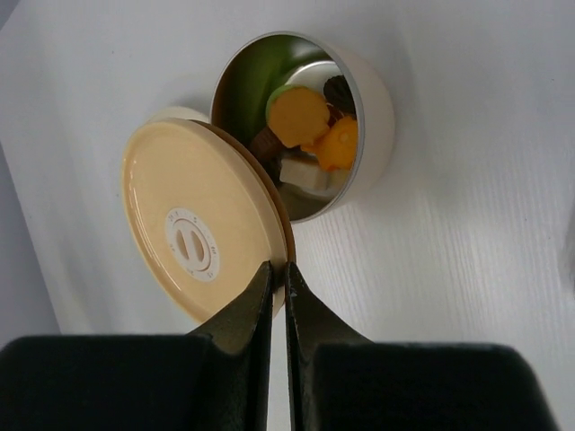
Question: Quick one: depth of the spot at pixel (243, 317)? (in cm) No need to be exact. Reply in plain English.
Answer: The distance between the lens and the spot at pixel (243, 317) is 9 cm.

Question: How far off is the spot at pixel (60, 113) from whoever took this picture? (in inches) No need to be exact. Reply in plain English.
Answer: Measured from the camera, the spot at pixel (60, 113) is 20 in away.

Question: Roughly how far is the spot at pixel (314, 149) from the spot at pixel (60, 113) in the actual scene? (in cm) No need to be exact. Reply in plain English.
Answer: distance from the spot at pixel (314, 149) to the spot at pixel (60, 113) is roughly 44 cm

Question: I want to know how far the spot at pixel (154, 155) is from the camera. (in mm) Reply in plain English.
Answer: The spot at pixel (154, 155) sits 163 mm from the camera.

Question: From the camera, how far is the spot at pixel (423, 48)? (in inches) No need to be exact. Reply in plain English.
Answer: From the lens, the spot at pixel (423, 48) is about 8 in away.

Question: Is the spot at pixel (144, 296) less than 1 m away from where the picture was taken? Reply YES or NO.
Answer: YES.

